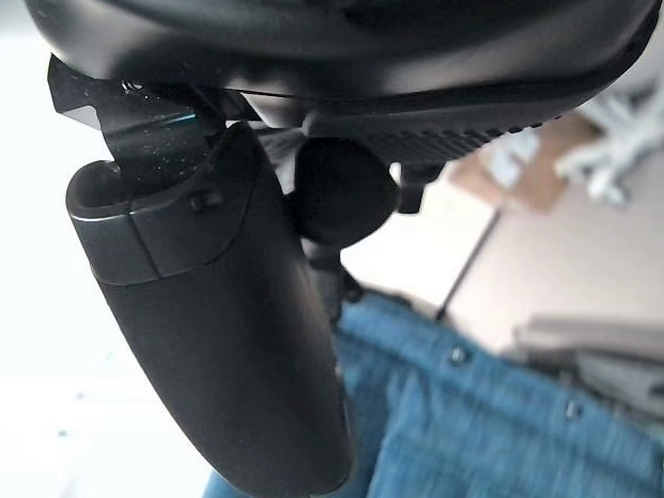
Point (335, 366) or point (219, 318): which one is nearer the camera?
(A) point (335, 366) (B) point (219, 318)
(B) point (219, 318)
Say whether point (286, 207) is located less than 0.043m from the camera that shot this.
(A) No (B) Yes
(A) No
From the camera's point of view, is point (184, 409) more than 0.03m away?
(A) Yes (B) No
(A) Yes
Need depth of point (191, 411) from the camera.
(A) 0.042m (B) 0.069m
(B) 0.069m
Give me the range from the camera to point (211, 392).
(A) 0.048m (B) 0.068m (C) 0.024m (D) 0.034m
(B) 0.068m
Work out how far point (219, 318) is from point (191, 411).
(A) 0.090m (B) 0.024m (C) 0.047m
(B) 0.024m
